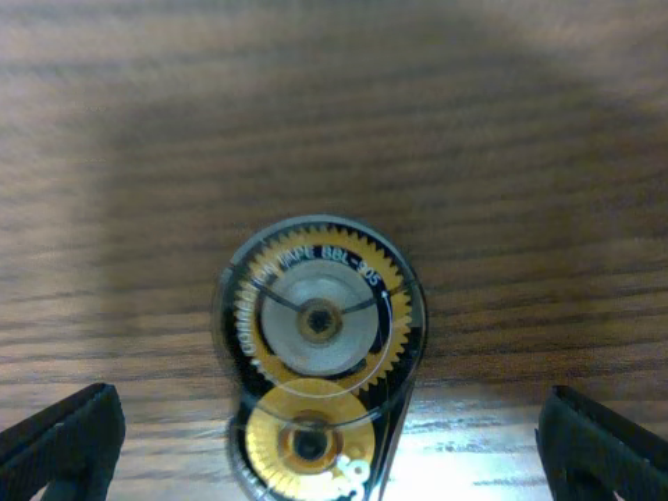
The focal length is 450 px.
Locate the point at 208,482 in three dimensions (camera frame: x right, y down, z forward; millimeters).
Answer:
(-32, 60, 115)

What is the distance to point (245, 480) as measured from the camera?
0.110 metres

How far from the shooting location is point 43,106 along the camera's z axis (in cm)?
11.4

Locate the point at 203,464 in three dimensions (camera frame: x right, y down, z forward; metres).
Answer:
(-0.033, 0.055, 0.115)

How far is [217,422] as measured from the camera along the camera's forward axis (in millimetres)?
114

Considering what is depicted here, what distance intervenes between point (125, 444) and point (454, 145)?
4.42 inches

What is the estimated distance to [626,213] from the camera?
0.106 m

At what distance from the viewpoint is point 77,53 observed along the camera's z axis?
0.113m

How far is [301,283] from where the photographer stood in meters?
0.097

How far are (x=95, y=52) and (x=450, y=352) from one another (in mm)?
116

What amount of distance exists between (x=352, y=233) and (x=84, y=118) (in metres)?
0.076

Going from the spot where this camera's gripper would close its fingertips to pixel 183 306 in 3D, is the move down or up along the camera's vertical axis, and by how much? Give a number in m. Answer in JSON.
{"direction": "up", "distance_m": 0.020}

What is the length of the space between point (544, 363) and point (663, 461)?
0.045 metres

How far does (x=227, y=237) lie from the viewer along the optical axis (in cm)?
11.2

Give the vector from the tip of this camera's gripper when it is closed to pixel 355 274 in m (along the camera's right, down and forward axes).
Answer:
(0.007, -0.029, 0.001)

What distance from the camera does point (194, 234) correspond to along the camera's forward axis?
113 mm

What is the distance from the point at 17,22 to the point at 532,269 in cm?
14.3

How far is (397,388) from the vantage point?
99 millimetres

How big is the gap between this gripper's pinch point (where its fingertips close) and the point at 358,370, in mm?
11

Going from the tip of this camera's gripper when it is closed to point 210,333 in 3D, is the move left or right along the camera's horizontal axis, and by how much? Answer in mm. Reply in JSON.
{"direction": "left", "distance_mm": 28}

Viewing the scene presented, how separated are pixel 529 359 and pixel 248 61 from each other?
0.327 feet

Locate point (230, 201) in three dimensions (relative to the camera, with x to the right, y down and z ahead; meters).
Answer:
(-0.026, -0.012, 0.112)
